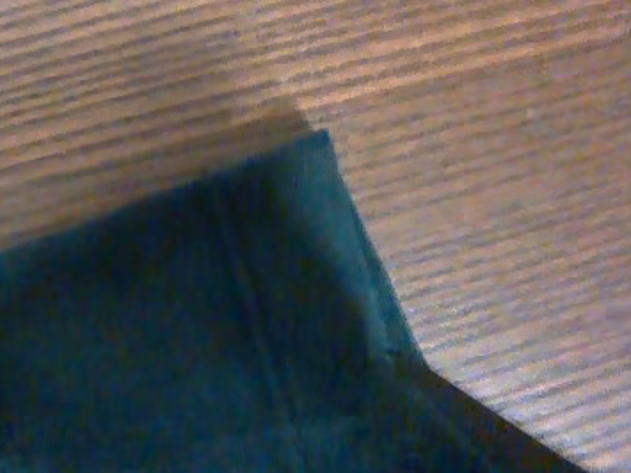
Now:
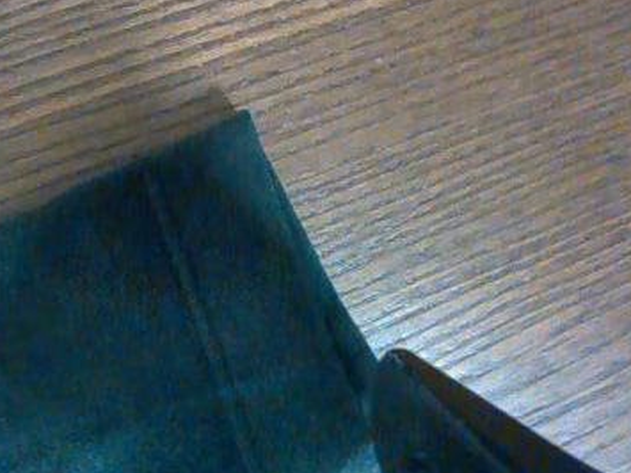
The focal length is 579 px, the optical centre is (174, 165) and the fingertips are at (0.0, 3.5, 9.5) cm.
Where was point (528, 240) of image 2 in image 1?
out of view
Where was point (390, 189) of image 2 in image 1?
[536, 249]
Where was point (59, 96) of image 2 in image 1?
[194, 124]
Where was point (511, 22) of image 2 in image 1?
out of view
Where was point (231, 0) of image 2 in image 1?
[378, 38]
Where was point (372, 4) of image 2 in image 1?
[526, 51]
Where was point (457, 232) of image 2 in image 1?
[611, 304]
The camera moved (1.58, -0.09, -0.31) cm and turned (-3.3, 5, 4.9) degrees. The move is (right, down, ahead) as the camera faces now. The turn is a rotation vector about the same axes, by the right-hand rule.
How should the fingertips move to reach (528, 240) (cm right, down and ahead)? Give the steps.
Match in image 1: out of view, so can't triangulate
Depth: about 12.1 cm
Right of the camera = (x - centre x) * depth / focal length = (528 - 174) * 12.1 / 579 = 7.4 cm
Down from the camera = (y - centre y) * depth / focal length = (240 - 165) * 12.1 / 579 = 1.6 cm
From the fingertips = (right, down, depth) - fingertips = (7.4, 1.6, 12.1) - (0.0, 3.5, 9.5) = (7.4, -1.9, 2.6) cm
If I closed now, would that point be between the fingertips? no
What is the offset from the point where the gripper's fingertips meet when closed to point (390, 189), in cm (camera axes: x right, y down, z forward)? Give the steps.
Match in image 1: (536, 249)
Lens distortion: small
Corrected for the turn = (536, 249) rotated by (3.3, -5, -4.9) degrees = (472, 185)
Parallax in x = 472 - 390 = 82 px
Pixels from centre = 472 - 174 = 298 px
Depth = (focal length * move right - pixels from centre * move ahead) / parallax = (579 * 1.58 - 298 * (-0.31)) / 82 = (914.82 - (-92.38)) / 82 = 1007.2 / 82 = 12.3 cm
Right of the camera = (x - centre x) * depth / focal length = (390 - 174) * 12.3 / 579 = 4.6 cm
Down from the camera = (y - centre y) * depth / focal length = (189 - 165) * 12.3 / 579 = 0.5 cm
From the fingertips = (right, down, depth) - fingertips = (4.6, 0.5, 12.3) - (0.0, 3.5, 9.5) = (4.6, -3.0, 2.8) cm
If I closed now, would that point be between the fingertips? no
